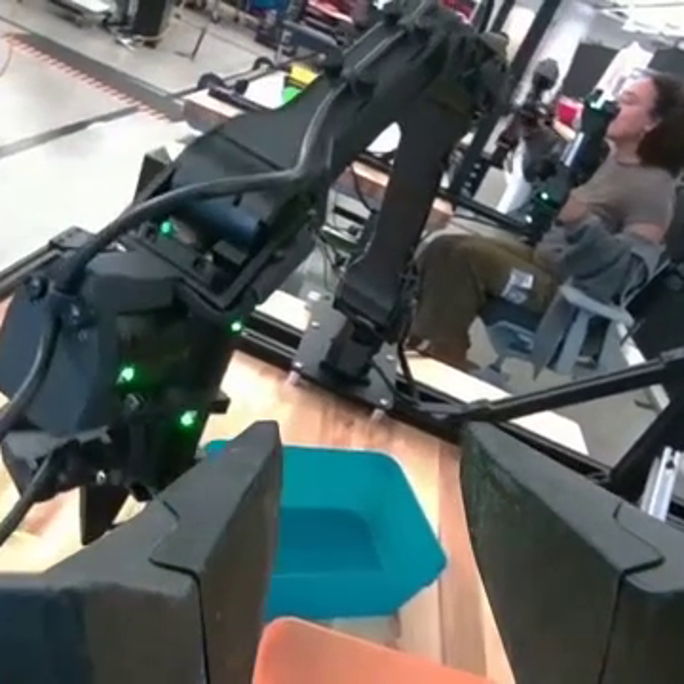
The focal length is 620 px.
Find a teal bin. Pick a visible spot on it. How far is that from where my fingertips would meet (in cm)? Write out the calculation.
Where the fingertips would meet: at (378, 454), depth ≈ 11.0 cm
Teal bin: at (379, 538), depth ≈ 55.2 cm
Ahead = object depth - fingertip depth = 55.2 - 11.0 = 44.2 cm
Right of the fingertips ≈ 4.2 cm
Down from the fingertips ≈ 15.3 cm
Total distance = √(ahead² + right² + down²) = √(44.2² + 4.2² + 15.3²) = 47.0 cm
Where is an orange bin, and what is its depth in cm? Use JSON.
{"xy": [310, 654], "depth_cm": 38.5}
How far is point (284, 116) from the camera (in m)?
0.334
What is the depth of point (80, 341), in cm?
25.4
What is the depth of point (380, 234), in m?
0.615
